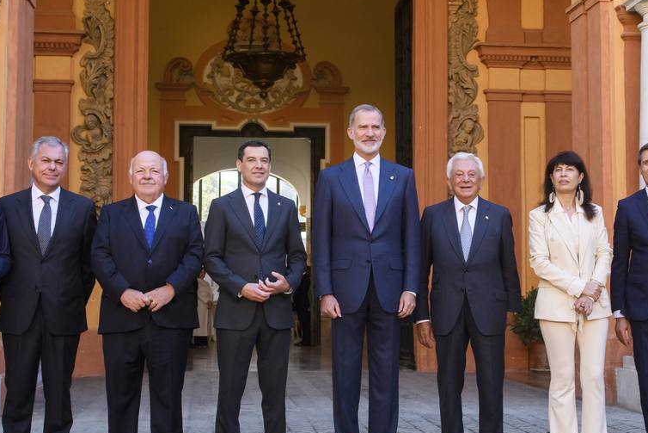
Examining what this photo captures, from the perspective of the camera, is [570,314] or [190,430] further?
[190,430]

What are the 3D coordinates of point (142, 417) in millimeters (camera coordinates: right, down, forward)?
(-1270, 1409, 8419)

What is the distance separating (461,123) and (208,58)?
16.9 feet

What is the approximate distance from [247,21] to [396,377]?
36.4 feet

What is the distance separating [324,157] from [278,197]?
11.0 meters

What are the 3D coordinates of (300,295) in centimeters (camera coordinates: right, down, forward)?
(-34, 115, 1719)

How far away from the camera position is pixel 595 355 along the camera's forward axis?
5557 mm

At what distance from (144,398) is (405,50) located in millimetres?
5423

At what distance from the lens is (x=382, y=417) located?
5.63m

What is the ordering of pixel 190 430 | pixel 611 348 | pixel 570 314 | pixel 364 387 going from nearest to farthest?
pixel 570 314 → pixel 190 430 → pixel 611 348 → pixel 364 387

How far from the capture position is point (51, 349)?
220 inches

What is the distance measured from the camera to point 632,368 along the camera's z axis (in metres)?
8.66

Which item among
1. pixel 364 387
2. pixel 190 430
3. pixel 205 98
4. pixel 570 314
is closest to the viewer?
pixel 570 314

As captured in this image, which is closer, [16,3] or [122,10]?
[16,3]

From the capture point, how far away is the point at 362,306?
18.6 ft

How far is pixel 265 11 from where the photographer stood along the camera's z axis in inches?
581

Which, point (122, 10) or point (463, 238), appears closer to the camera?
point (463, 238)

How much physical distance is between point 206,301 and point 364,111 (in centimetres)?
1113

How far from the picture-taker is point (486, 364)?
5.72m

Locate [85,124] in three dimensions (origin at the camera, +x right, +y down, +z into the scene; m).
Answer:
(-2.45, -0.95, 12.26)

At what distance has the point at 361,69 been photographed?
1717cm

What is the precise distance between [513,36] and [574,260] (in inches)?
289

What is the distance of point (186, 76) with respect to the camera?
16.6 m
